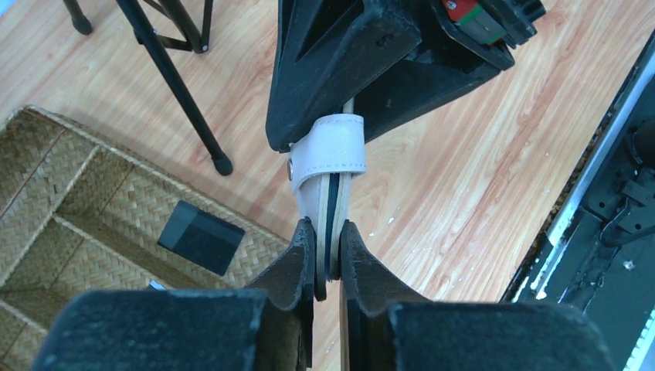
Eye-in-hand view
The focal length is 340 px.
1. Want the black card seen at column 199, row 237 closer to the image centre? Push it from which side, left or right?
left
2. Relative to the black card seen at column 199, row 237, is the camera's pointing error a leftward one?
no
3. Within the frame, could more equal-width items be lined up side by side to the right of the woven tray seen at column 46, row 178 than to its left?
yes
